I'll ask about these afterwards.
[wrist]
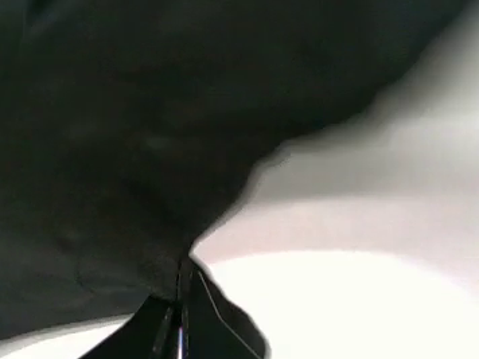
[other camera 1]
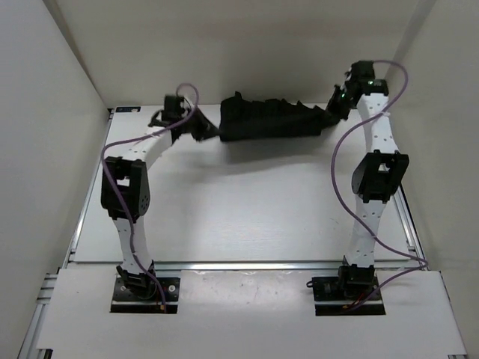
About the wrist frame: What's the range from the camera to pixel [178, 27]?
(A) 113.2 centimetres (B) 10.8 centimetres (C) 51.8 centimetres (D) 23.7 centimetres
(D)
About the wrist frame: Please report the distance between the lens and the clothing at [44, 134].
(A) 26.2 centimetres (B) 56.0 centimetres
(A)
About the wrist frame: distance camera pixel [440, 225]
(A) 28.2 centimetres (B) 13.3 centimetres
(A)
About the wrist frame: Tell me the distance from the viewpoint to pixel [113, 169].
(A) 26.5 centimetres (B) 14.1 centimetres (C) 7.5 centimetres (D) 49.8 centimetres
(A)
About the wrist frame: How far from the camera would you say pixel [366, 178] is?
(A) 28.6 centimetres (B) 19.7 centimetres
(A)
